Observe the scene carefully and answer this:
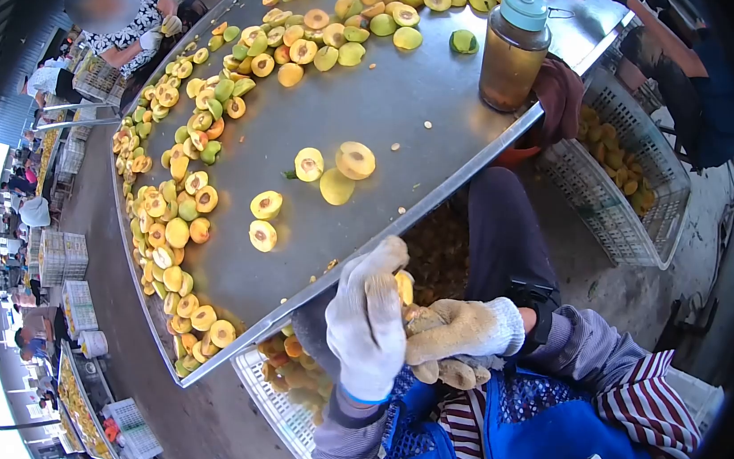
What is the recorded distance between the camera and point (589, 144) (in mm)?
660

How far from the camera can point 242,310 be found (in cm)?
54.8

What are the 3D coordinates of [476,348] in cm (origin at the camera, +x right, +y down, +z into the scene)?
(9.6, 10.2, 20.5)

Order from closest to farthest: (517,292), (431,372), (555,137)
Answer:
(431,372) < (517,292) < (555,137)

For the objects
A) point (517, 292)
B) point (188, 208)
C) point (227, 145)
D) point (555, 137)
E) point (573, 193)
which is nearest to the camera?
point (517, 292)

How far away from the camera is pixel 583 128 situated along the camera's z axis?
644 mm

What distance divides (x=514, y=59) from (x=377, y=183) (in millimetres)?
320

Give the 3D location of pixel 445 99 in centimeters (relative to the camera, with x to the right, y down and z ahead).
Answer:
(15.6, -24.9, 47.2)

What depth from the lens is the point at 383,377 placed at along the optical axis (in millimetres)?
215

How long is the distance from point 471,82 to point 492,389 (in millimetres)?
519

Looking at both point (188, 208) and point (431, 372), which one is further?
point (188, 208)

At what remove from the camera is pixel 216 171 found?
61.6cm

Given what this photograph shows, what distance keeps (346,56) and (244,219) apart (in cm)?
43.5

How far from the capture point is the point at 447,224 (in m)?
0.798

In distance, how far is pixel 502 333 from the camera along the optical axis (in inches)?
8.31

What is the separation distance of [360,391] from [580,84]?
58.9 cm

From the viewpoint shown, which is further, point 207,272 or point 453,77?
point 207,272

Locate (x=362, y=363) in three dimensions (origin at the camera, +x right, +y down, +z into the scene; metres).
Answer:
(-0.002, 0.110, 0.206)

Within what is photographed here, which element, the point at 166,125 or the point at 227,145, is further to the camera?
the point at 166,125

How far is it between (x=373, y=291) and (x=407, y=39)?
0.535 metres

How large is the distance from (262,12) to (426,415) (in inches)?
43.64

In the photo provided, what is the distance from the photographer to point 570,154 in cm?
57.5

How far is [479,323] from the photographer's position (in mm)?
213
